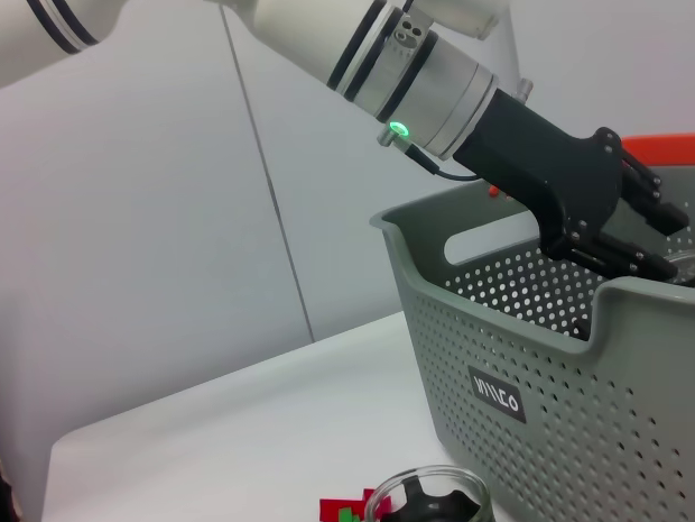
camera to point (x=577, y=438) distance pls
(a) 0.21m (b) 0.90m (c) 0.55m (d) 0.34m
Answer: (d)
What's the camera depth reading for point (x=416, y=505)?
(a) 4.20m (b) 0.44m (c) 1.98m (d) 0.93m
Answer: (b)
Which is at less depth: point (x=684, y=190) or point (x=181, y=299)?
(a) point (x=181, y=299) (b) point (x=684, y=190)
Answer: (b)
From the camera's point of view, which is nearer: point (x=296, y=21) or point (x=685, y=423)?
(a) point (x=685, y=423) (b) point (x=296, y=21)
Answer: (a)
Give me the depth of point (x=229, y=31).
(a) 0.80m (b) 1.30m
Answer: (a)
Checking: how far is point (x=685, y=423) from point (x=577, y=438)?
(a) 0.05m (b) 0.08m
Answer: (b)
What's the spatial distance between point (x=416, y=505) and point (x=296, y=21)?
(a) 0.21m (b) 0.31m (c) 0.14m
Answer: (b)
